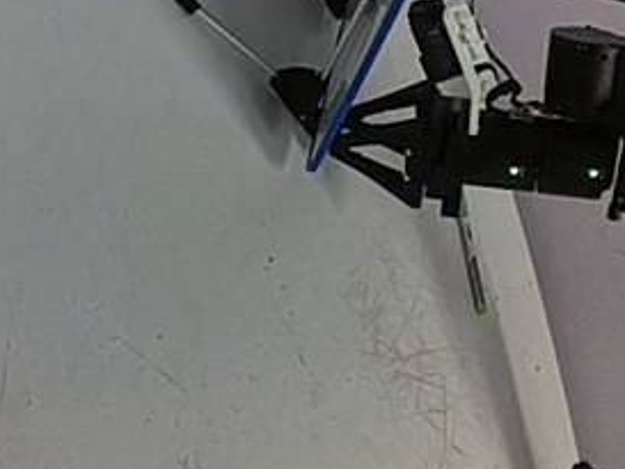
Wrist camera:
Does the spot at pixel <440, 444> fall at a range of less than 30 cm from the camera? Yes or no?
no

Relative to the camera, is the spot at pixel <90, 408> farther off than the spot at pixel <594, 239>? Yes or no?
no

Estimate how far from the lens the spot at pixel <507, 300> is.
approx. 82.5 cm

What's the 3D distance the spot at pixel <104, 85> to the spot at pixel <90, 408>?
approx. 19.0 cm

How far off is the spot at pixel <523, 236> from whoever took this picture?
approx. 90.9 cm

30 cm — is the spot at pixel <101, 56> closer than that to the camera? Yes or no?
no

